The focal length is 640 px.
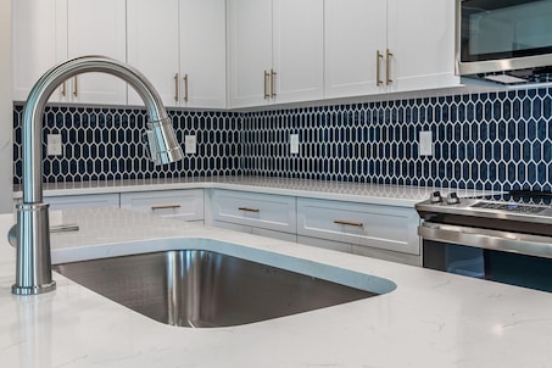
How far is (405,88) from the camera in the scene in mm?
2974

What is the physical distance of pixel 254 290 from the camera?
142 cm

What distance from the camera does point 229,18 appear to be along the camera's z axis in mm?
4245

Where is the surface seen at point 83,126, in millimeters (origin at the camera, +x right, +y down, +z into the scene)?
(-1200, -364, 4079)

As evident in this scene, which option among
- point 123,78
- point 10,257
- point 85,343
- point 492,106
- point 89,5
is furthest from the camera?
point 89,5

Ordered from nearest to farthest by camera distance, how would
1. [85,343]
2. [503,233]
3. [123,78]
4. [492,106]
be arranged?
1. [85,343]
2. [123,78]
3. [503,233]
4. [492,106]

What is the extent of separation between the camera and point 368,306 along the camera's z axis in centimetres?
94

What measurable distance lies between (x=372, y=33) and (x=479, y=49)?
29.0 inches

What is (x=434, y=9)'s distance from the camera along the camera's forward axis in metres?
2.79

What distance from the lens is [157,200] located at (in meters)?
3.76

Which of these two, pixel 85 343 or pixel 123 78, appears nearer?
pixel 85 343

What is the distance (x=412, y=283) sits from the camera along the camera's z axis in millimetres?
1070

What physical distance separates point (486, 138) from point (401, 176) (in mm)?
578

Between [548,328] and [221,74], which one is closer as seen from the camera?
[548,328]

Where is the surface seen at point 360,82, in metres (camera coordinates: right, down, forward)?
(0.43, -0.52, 3.23)

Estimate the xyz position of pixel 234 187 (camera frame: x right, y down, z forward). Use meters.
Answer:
(-0.24, 0.02, 3.71)

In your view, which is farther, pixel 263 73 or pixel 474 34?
pixel 263 73

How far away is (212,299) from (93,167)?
2.80m

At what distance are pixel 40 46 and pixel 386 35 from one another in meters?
1.93

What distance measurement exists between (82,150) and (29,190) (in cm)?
319

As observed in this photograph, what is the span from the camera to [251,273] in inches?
56.4

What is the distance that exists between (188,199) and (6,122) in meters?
1.09

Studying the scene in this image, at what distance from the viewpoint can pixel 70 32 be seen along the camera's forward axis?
3712mm
